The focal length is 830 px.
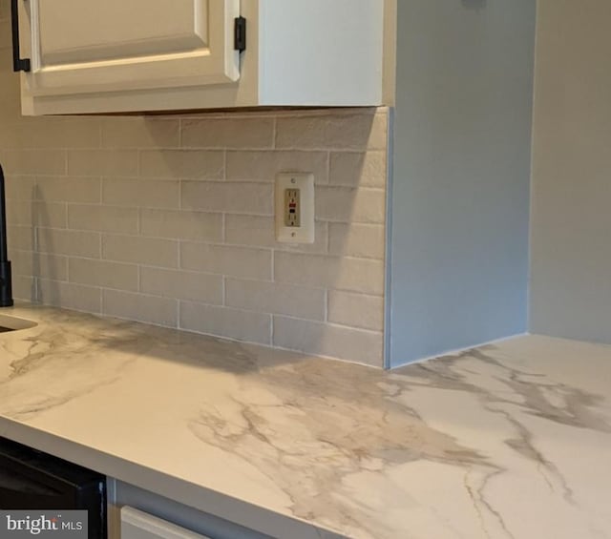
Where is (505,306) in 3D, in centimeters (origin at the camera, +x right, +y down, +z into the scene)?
(39, 7, 162)

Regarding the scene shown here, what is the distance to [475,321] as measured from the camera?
61.7 inches

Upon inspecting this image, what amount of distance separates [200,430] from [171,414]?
0.09 meters

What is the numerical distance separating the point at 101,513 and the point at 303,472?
315mm

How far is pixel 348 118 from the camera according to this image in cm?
140

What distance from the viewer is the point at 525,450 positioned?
100 centimetres

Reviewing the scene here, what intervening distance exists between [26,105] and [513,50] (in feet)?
3.00

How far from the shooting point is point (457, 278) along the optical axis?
1.51 meters

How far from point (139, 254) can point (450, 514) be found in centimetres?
116

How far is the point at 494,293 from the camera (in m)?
1.59

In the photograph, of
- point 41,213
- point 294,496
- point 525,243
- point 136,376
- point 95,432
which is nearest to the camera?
point 294,496

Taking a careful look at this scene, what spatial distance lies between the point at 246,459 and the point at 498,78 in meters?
0.92

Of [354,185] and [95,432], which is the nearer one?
[95,432]

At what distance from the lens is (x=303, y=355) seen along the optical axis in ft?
4.95

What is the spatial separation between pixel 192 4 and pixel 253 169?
421mm

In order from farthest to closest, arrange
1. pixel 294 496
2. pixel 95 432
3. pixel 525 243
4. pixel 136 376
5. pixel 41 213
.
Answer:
pixel 41 213, pixel 525 243, pixel 136 376, pixel 95 432, pixel 294 496

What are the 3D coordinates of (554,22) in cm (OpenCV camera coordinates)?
(47, -47, 158)

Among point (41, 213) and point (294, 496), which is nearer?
point (294, 496)

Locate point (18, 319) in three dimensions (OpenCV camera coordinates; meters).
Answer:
(-0.66, 0.11, 1.90)

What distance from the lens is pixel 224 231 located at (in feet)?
5.35

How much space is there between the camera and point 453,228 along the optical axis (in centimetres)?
150

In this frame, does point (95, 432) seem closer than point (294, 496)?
No

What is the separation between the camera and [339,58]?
1272mm
